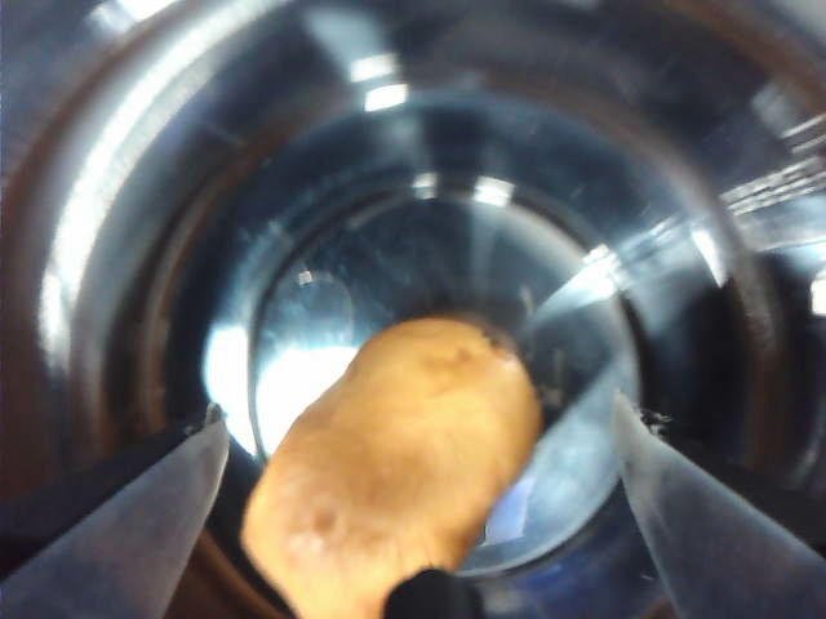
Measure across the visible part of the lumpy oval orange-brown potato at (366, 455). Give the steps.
True size ≈ 5.2 cm
Opposite edges: (305, 410), (477, 537)
Apparent size = sqrt((477 - 305)^2 + (537 - 410)^2) = 214 px
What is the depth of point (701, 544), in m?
0.102
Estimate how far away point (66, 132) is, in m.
0.147
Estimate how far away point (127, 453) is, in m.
0.102
